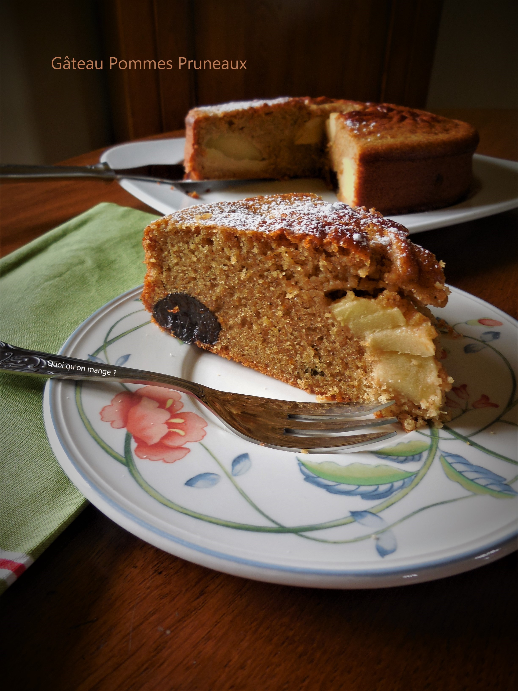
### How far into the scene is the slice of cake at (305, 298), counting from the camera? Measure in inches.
The slice of cake at (305, 298) sits about 9.4 in away.

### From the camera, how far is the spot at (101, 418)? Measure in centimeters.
It's about 20.9 cm away.

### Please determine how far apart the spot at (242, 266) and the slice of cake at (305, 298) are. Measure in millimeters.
It comes to 26 mm.

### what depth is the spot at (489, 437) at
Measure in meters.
0.203 m.

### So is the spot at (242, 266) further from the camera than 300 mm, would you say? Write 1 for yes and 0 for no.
0

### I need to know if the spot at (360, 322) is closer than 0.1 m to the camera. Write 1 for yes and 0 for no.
0

